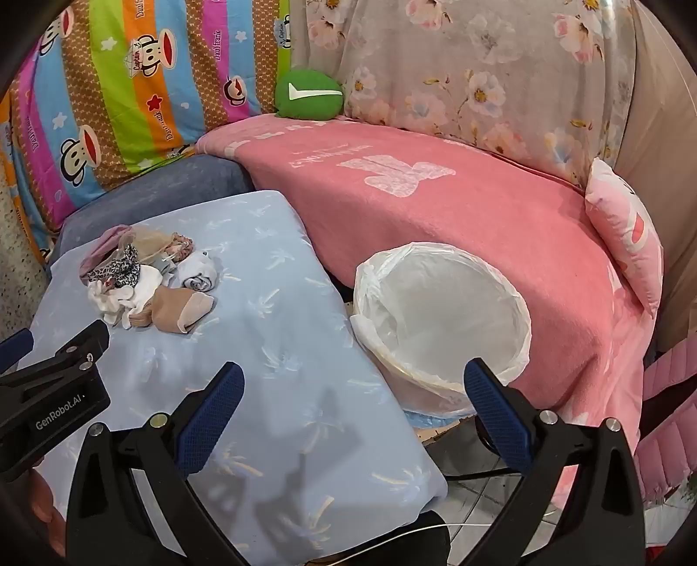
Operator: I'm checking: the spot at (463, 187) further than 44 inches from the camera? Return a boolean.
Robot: False
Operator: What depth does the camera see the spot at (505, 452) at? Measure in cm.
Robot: 6.5 centimeters
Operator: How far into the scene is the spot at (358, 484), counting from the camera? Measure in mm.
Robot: 183 millimeters
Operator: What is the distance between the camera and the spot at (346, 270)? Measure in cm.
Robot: 60.2 centimeters
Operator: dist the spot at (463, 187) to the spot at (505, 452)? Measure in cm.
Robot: 59.7 centimeters
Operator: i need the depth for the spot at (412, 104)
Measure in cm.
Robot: 92.0 centimeters
